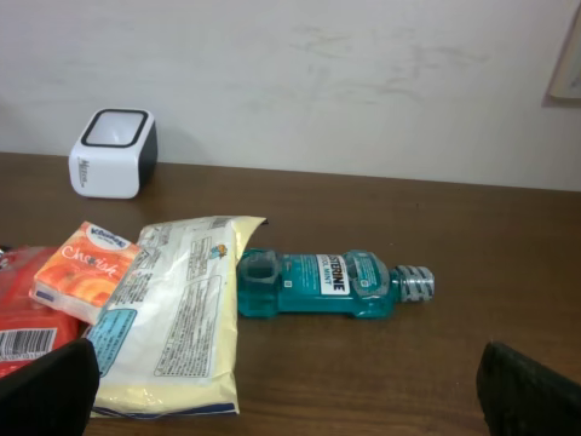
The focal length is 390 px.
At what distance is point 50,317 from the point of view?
0.923 feet

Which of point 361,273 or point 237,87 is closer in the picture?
point 361,273

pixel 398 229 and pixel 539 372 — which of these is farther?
pixel 398 229

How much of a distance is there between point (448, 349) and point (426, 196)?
29.8 centimetres

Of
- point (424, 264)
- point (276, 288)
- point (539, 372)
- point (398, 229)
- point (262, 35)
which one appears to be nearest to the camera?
point (539, 372)

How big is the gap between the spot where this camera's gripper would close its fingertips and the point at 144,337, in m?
0.212

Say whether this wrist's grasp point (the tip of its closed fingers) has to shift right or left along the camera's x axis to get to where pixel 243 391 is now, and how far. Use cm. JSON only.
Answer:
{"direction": "left", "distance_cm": 3.2}

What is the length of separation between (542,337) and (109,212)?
1.576 ft

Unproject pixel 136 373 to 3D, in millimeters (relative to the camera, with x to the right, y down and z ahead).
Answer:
(-98, 99, 248)

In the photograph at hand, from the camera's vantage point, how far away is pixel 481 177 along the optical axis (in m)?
0.621

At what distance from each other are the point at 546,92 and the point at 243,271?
19.99 inches

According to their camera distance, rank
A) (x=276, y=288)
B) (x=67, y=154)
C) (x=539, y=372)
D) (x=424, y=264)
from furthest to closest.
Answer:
(x=67, y=154), (x=424, y=264), (x=276, y=288), (x=539, y=372)

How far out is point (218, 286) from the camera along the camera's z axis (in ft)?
0.992

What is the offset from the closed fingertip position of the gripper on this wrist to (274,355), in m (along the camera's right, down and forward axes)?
(-0.012, 0.073, 0.213)

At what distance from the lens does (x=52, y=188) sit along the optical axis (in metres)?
0.536

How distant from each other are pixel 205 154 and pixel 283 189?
0.152 meters

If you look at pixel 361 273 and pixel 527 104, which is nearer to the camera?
pixel 361 273

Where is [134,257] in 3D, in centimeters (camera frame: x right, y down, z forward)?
(-14.2, 3.6, 35.7)

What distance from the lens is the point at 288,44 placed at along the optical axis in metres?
0.540

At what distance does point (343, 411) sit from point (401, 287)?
0.125m

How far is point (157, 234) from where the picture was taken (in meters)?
0.383

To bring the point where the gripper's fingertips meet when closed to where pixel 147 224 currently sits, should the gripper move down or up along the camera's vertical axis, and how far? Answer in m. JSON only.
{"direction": "up", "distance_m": 0.027}

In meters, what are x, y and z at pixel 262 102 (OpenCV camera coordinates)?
(-0.042, -0.171, 0.581)

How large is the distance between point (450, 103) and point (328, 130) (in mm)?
179

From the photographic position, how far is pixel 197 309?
291 mm

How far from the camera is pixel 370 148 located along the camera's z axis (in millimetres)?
607

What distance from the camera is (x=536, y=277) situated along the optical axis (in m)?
0.414
